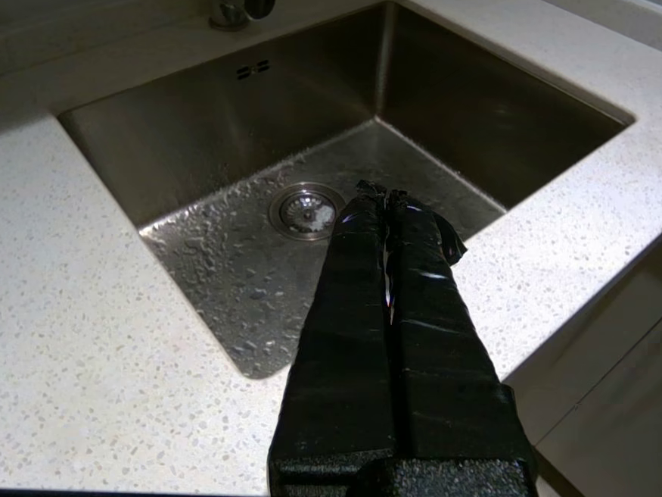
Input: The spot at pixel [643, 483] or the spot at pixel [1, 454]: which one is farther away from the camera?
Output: The spot at pixel [643, 483]
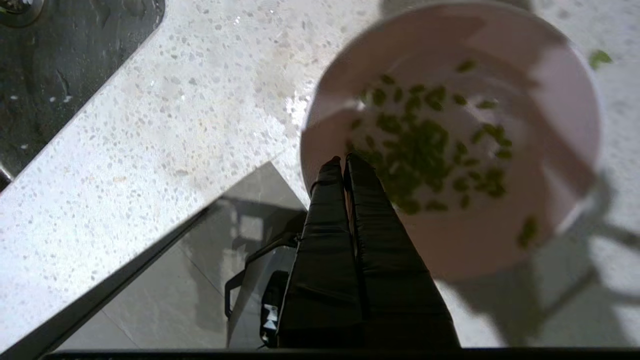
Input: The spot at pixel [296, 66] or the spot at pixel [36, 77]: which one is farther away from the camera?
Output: The spot at pixel [36, 77]
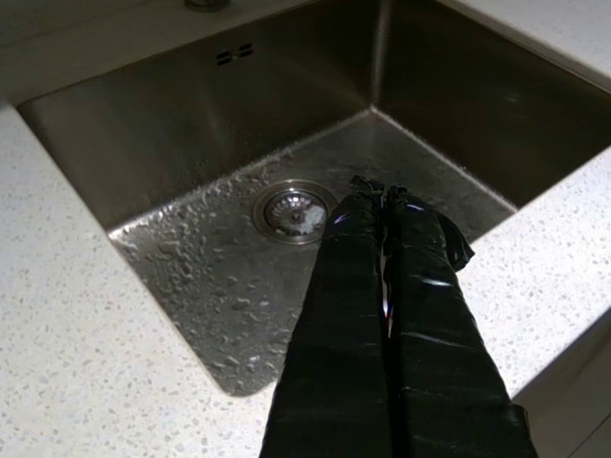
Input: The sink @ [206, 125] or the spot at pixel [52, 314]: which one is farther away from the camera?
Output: The sink @ [206, 125]
